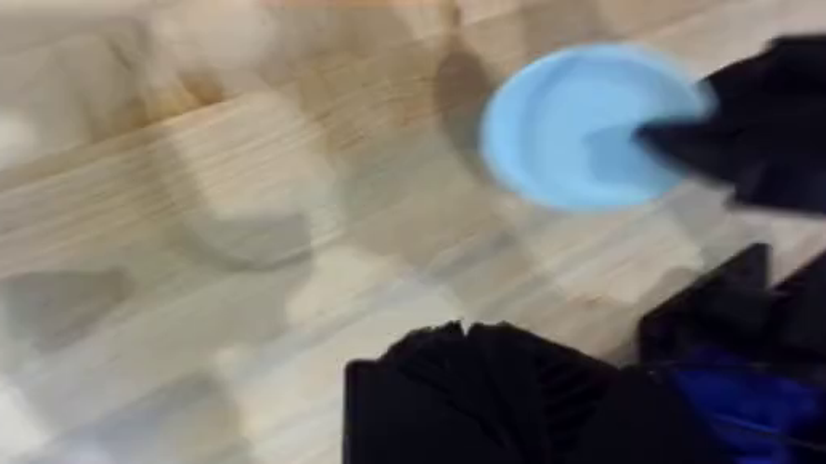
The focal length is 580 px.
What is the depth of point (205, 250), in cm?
32.6
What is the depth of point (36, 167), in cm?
27.5
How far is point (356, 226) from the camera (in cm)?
36.9
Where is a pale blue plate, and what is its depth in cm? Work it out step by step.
Pixel: (565, 154)
Edges: (555, 206), (626, 45)
Size in pixels = √((626 − 555)² + (206 − 45)²) = 176 px
Physical size ≈ 10.1 cm
Depth = focal length × physical size / size in pixels = 580 × 10.1 / 176 = 33.3 cm
